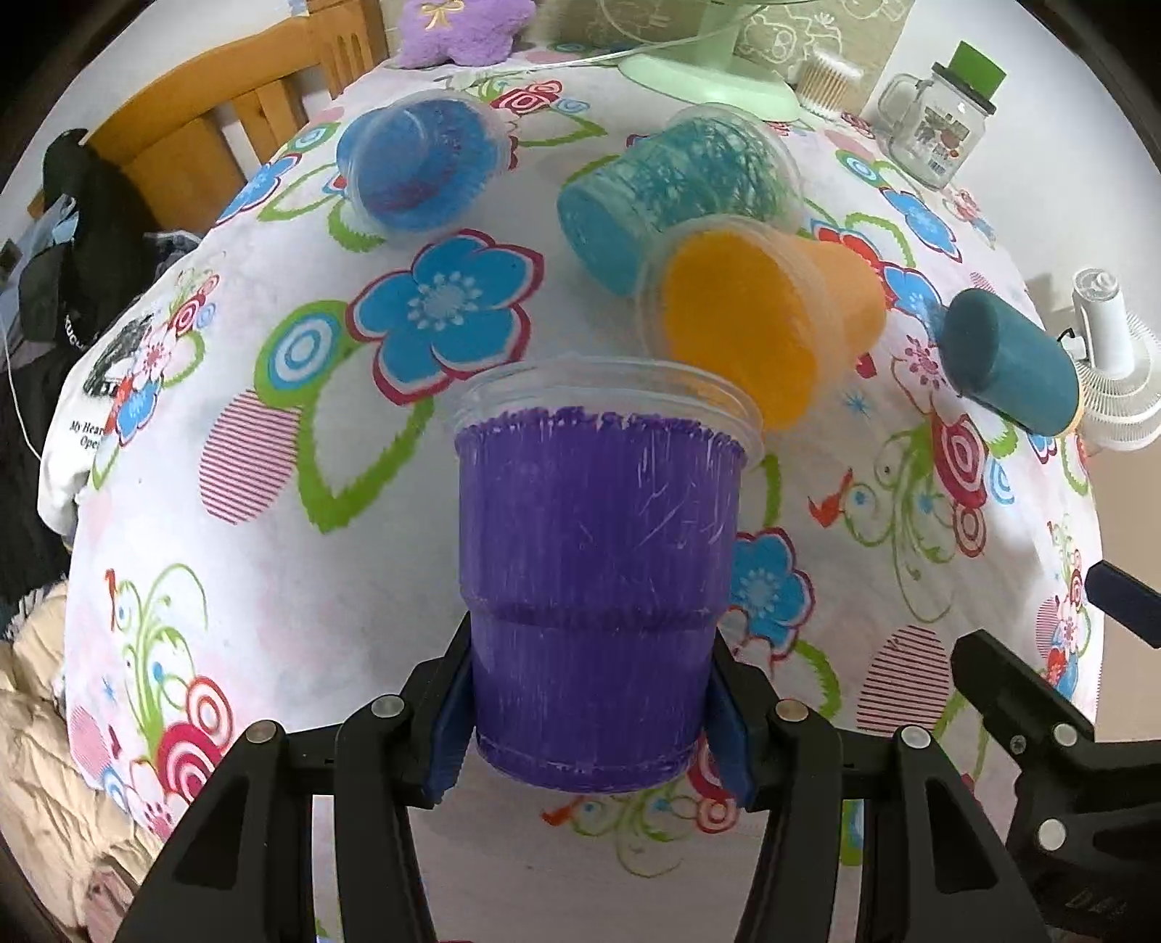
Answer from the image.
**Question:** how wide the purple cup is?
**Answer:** About 5.4 centimetres.

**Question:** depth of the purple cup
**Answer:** About 7.4 centimetres.

